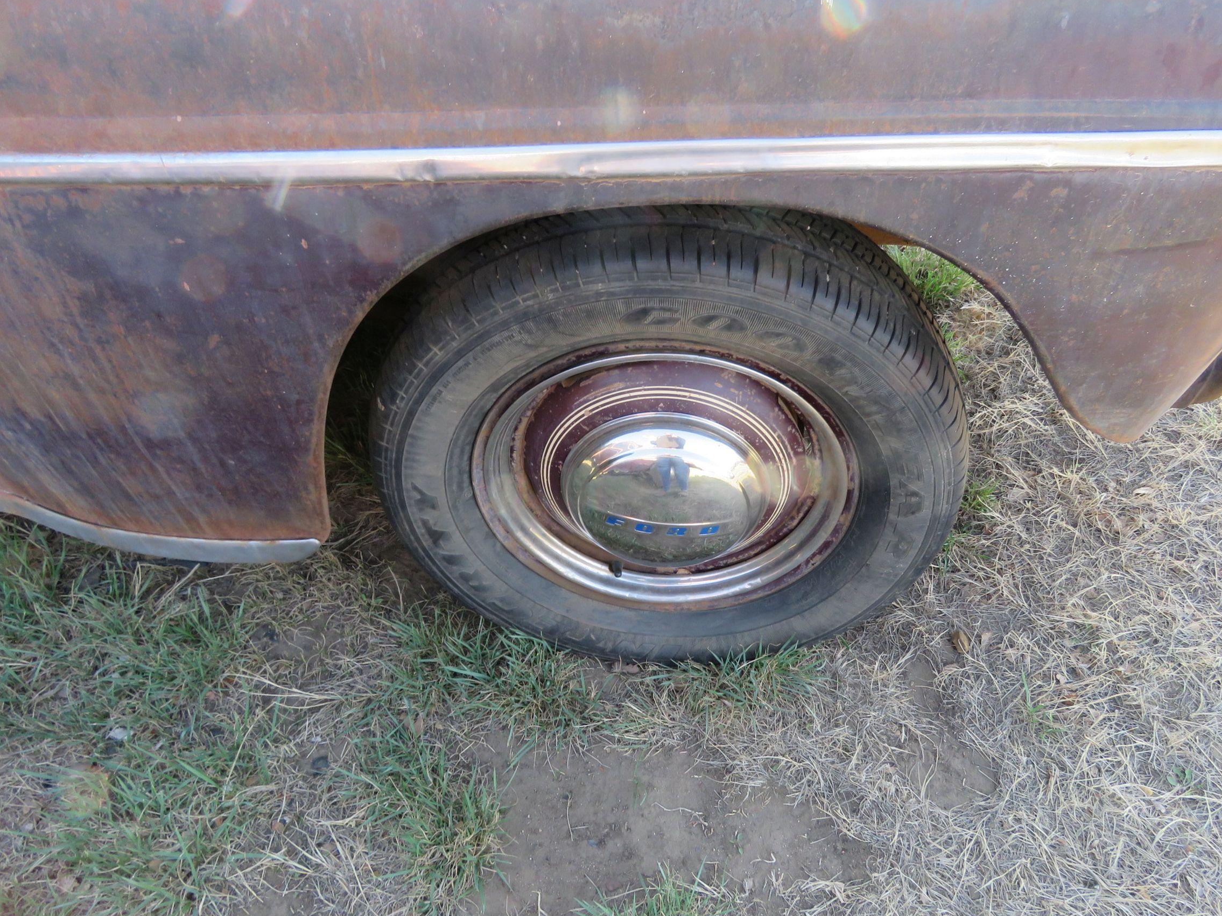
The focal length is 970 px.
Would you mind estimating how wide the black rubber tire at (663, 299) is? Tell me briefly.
Maybe 66.0 cm.
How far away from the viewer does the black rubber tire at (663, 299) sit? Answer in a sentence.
I'd say 102.7 cm.
